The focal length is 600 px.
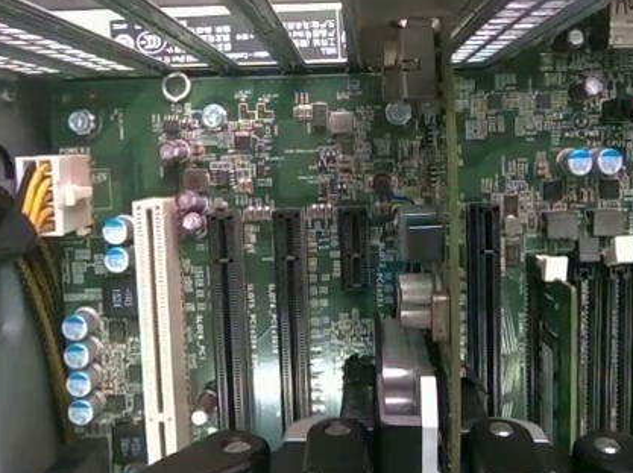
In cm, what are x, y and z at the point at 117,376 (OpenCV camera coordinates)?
(-6.4, 4.5, 20.3)

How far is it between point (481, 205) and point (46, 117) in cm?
14.0

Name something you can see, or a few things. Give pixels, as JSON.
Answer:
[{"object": "gpu", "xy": [444, 276]}]

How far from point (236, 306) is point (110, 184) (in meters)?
0.06

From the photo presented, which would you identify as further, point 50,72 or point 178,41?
point 50,72

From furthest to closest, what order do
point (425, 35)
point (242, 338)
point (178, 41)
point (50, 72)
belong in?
1. point (242, 338)
2. point (50, 72)
3. point (178, 41)
4. point (425, 35)

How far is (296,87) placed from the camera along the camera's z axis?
18.7 centimetres

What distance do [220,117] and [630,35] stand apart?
127 mm

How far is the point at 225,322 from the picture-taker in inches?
7.81

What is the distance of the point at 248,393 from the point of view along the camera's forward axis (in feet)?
0.66

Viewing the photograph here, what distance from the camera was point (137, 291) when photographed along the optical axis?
0.19 m

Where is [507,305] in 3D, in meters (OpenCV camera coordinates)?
(0.063, 0.023, 0.193)

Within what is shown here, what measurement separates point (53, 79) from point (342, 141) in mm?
91

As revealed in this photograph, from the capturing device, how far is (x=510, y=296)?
0.630 ft

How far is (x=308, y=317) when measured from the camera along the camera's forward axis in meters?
0.20

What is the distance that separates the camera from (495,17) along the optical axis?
11.0 centimetres

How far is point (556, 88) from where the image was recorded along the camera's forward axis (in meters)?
0.18

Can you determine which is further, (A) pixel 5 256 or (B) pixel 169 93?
(B) pixel 169 93
